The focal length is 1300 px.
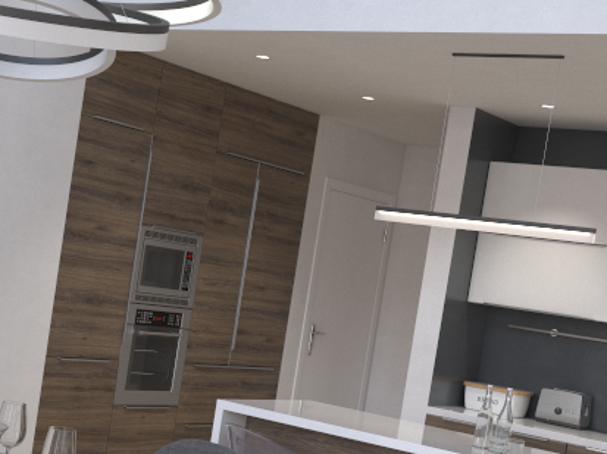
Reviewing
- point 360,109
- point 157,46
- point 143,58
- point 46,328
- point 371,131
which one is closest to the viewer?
point 157,46

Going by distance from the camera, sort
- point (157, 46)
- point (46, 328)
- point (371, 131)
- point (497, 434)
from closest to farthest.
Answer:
point (157, 46)
point (497, 434)
point (46, 328)
point (371, 131)

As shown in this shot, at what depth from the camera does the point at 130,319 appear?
23.3ft

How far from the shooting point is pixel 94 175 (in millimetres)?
6736

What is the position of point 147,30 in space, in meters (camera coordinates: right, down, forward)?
(-0.36, -0.45, 3.03)

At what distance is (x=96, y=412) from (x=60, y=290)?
2.51ft

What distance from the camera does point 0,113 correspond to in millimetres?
6128

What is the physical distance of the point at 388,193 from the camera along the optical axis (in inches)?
370

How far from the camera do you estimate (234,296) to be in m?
7.92

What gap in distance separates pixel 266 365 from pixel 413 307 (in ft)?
4.87

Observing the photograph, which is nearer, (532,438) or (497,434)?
(497,434)

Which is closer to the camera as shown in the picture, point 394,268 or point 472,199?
point 472,199

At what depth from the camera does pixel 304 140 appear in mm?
8404

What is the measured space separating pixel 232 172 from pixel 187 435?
159 centimetres

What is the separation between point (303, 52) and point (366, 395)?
3799mm

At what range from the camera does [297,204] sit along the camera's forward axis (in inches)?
331

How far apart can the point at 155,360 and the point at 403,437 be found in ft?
26.2

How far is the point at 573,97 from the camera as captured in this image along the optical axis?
6572 mm

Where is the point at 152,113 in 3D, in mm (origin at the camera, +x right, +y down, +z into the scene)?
(-821, -612, 7086)

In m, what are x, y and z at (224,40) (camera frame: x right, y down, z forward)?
(-0.38, -0.88, 6.27)

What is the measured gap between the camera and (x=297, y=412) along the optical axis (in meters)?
5.77

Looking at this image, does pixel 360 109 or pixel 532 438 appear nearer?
pixel 532 438

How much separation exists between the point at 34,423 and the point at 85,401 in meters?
0.40
